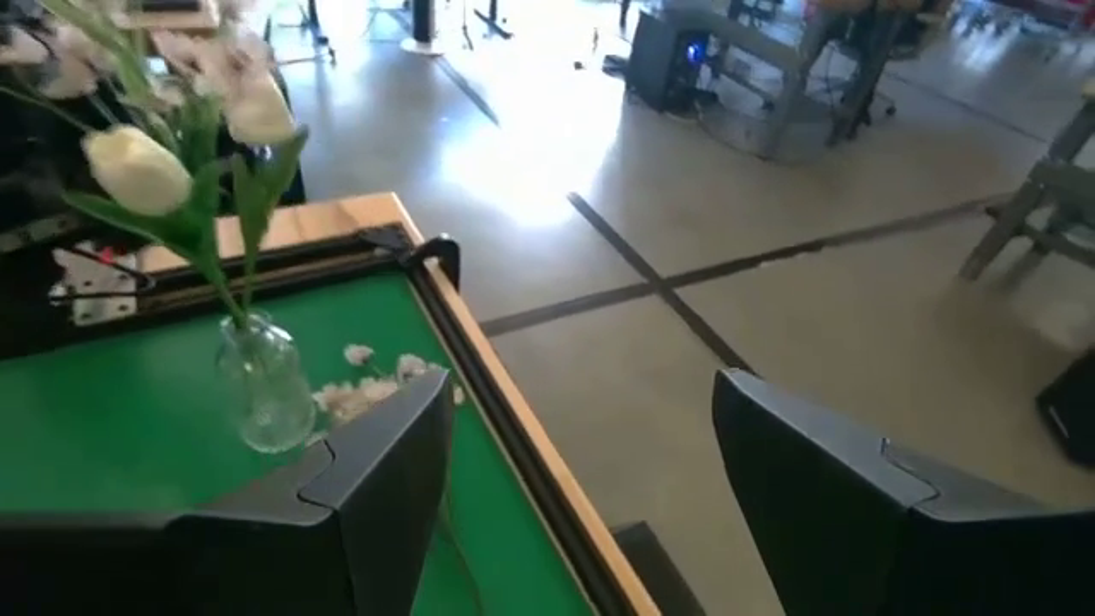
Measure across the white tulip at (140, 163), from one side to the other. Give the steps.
True size ≈ 3.3 cm
Edge pixels: (109, 195), (160, 144)
Apparent size = √((160 - 109)² + (195 - 144)²) = 72 px
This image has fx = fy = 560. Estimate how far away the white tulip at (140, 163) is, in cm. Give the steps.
Distance from the camera = focal length × true size / apparent size = 560 × 3.3 / 72 = 25.7 cm
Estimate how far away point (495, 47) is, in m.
3.99
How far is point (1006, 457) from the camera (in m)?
1.65
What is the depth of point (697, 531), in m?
1.36
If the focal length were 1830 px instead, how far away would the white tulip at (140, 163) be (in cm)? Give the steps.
Distance from the camera = focal length × true size / apparent size = 1830 × 3.3 / 72 = 83.9 cm
